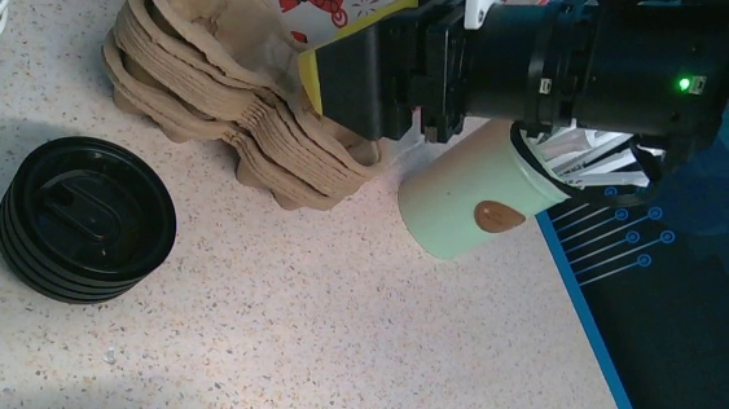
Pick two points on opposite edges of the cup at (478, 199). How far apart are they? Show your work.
Physical size ≈ 10.0 cm
Endpoints: (445, 151), (501, 232)
Apparent size = √((501 - 445)² + (232 - 151)²) = 98 px
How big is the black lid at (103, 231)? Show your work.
Physical size ≈ 8.5 cm
Endpoints: (12, 184), (161, 261)
Apparent size = √((161 - 12)² + (261 - 184)²) = 168 px
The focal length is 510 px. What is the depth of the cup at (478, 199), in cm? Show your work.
Distance from the camera = focal length · physical size / apparent size = 510 · 10.0 / 98 = 52.0 cm
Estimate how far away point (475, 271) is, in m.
0.595
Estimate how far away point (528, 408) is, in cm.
54.5
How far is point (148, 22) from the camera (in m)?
0.305
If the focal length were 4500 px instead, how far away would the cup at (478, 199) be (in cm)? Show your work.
Distance from the camera = focal length · physical size / apparent size = 4500 · 10.0 / 98 = 459.2 cm
